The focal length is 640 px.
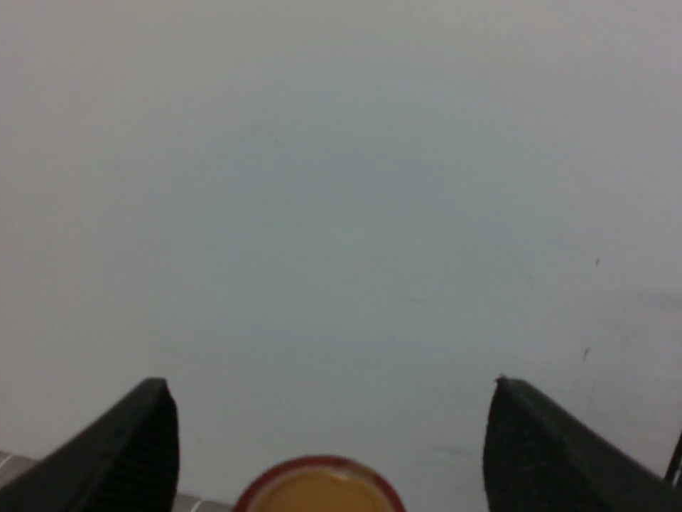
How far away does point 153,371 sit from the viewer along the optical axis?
38.9 cm

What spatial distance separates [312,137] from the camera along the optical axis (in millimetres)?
302

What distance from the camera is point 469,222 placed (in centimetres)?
29.9

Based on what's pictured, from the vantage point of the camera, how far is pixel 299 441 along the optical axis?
380mm

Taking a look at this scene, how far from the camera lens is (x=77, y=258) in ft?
1.206

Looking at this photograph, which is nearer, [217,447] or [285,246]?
[285,246]

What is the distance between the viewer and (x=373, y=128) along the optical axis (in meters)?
0.293

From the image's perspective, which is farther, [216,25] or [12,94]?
[12,94]

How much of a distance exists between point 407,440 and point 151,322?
0.531 ft

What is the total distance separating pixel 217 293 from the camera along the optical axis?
0.352 meters

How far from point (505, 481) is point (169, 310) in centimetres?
28.6

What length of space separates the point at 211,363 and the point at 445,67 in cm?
21.0

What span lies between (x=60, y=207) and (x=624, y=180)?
288 mm

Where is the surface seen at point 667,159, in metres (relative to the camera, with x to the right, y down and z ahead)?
(0.134, -0.039, 0.269)

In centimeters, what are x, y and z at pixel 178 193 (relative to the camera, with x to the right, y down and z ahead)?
(-8.5, -3.2, 33.3)

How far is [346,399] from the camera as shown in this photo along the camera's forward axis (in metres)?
0.359

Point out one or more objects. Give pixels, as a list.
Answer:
- brown cap [319, 490]
